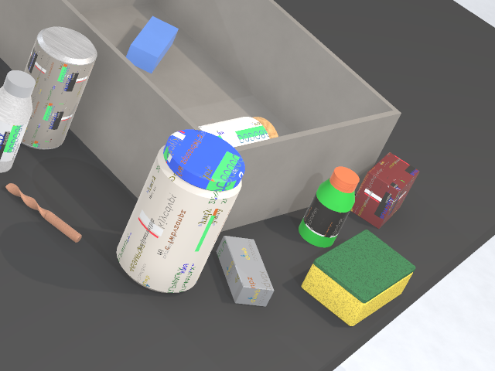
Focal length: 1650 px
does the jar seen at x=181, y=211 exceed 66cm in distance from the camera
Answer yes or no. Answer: Yes
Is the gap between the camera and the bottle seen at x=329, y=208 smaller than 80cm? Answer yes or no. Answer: No
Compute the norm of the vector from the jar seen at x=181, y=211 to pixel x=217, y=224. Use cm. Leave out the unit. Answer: 5
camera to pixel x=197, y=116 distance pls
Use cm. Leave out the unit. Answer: 196
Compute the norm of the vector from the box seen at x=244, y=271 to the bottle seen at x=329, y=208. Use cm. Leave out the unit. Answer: 15
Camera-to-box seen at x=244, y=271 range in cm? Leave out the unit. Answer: 171
